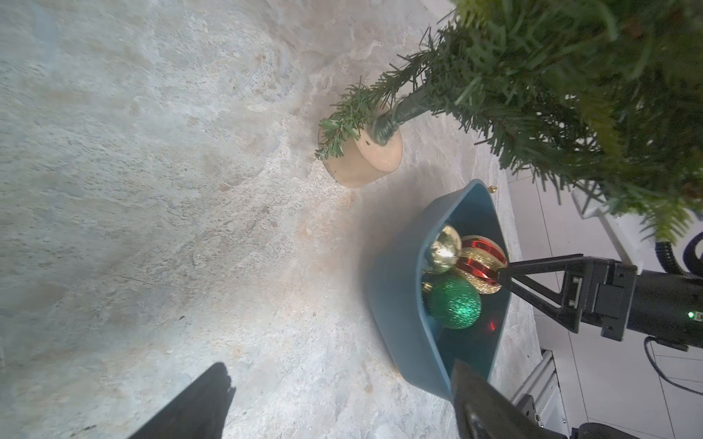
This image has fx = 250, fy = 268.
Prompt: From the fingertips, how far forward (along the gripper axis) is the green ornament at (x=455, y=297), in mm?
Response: 146 millimeters

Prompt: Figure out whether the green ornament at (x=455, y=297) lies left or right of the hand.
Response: right

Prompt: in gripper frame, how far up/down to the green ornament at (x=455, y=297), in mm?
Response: down 99 millimeters

